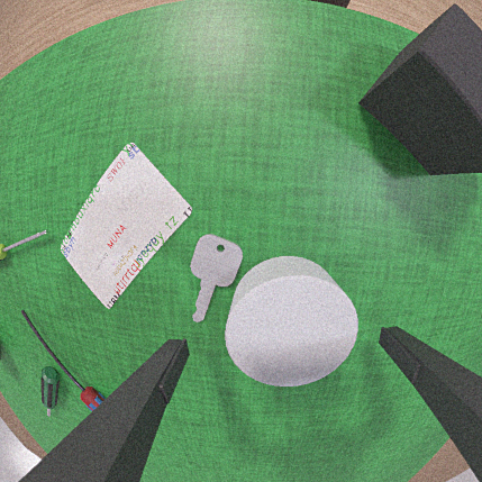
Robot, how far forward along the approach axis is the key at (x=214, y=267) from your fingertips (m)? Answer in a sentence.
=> The approach depth from the fingertips to the key at (x=214, y=267) is about 0.028 m.
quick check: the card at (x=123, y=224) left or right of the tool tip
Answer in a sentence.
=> In the photo, the card at (x=123, y=224) is found to the left of the gripper.
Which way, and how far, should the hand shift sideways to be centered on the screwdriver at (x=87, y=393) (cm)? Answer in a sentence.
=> The arm's lateral step to align the jaws with the screwdriver at (x=87, y=393) is 15.3 cm left.
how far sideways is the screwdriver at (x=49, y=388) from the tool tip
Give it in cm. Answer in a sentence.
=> The left/right displacement of the screwdriver at (x=49, y=388) relative to the tool tip is 20.4 cm left.
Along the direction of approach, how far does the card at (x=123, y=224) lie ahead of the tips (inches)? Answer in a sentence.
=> The forward distance from the fingertips along the tool axis to the card at (x=123, y=224) is 1.2 in.
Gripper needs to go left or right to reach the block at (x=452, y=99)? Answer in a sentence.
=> The side of the gripper that the block at (x=452, y=99) is on is the right.
